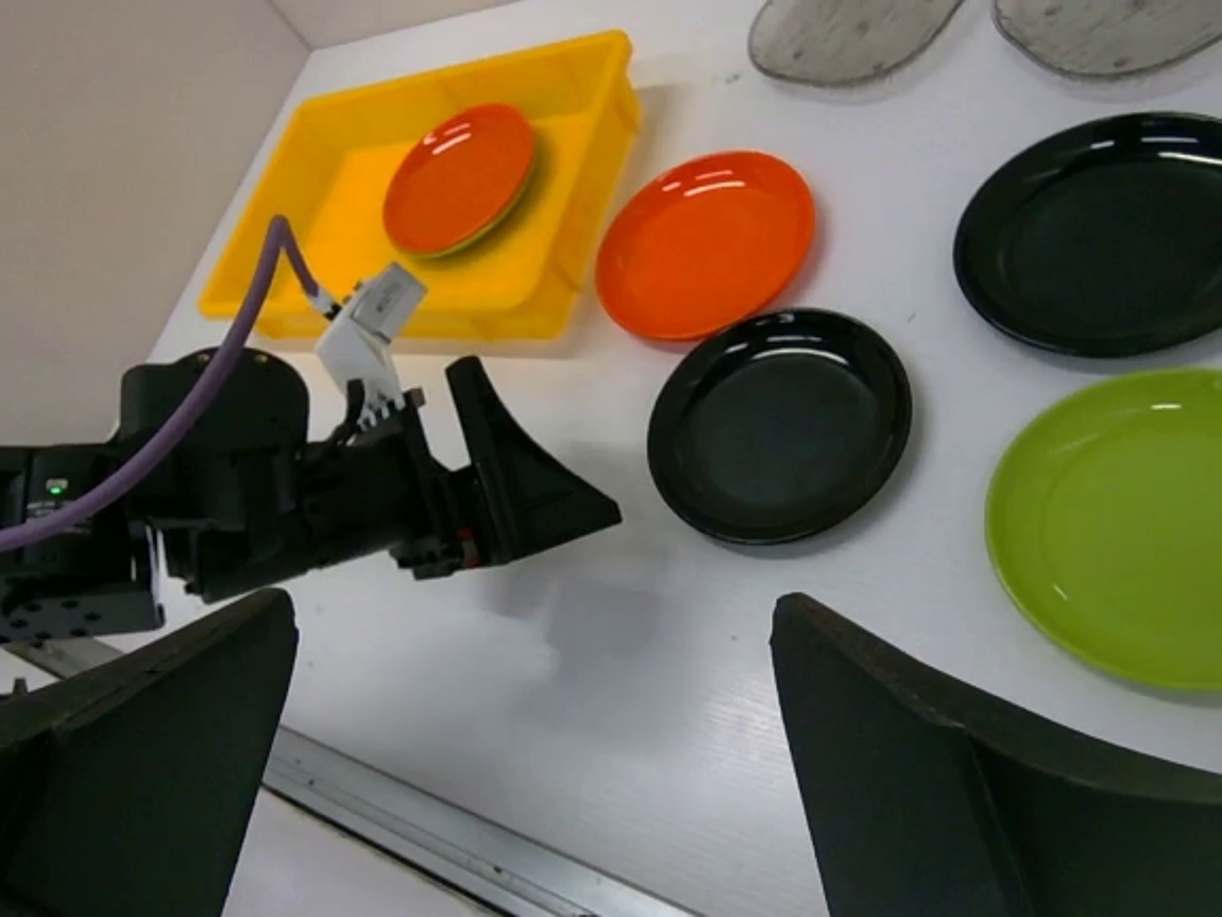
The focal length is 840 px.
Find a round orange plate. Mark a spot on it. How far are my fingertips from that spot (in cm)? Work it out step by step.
Where the fingertips would meet: pixel (529, 610), depth ≈ 14.9 cm
Round orange plate: pixel (455, 185), depth ≈ 69.6 cm
Forward = object depth − fingertip depth = 69.6 − 14.9 = 54.7 cm
Right of the fingertips ≈ -8.4 cm
Down from the fingertips ≈ -28.5 cm
Distance = √(forward² + right² + down²) = √(54.7² + (-8.4)² + (-28.5)²) = 62.2 cm
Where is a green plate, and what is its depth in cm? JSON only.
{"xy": [1106, 489], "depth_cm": 38.8}
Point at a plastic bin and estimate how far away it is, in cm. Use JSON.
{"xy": [493, 308], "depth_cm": 55.4}
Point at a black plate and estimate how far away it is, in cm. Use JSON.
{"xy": [1087, 249], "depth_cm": 43.9}
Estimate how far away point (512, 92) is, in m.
0.687
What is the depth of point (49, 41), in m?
0.748
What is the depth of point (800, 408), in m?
0.480
